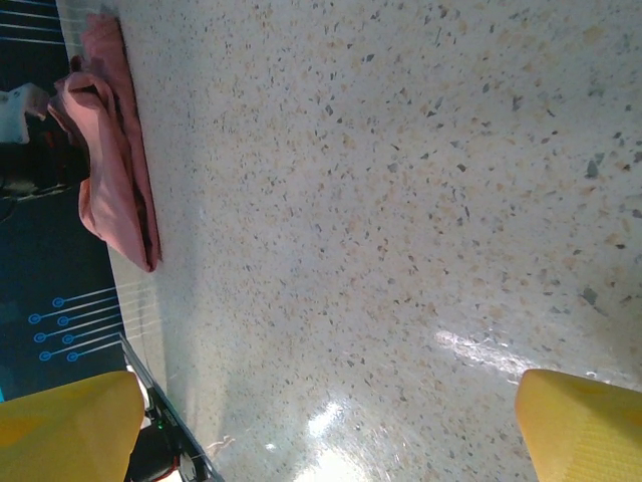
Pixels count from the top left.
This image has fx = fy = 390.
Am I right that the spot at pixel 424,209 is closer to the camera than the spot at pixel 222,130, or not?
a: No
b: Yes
b
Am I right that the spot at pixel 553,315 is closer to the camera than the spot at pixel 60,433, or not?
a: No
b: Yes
a
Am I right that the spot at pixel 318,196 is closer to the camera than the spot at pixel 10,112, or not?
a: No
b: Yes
b
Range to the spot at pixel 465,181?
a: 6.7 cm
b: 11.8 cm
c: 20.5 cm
b
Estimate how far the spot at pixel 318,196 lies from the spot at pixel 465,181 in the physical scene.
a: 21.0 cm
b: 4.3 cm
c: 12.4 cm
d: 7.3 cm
d
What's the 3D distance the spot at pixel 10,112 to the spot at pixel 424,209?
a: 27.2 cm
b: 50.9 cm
b
